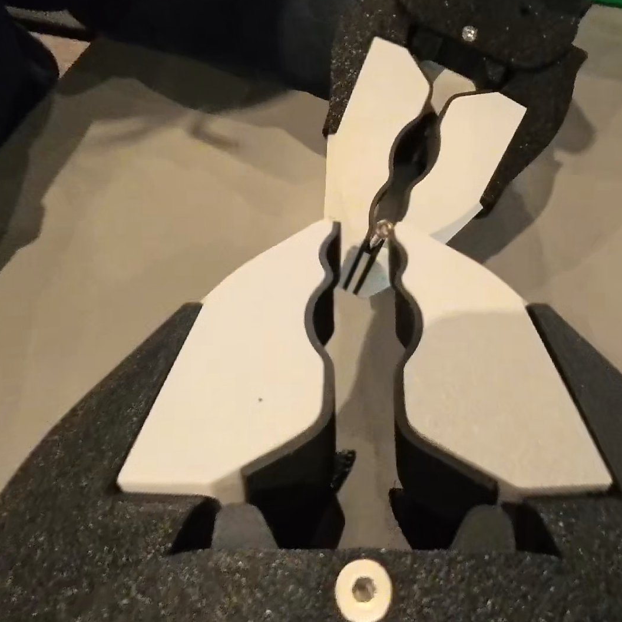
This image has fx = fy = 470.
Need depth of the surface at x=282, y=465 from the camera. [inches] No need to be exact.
3 inches.
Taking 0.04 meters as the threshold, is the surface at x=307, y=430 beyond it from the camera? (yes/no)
Yes.
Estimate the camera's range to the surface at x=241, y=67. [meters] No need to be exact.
Somewhere near 0.30 meters.
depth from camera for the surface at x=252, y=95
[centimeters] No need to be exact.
29 centimeters.
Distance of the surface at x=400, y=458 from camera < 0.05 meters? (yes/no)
No.
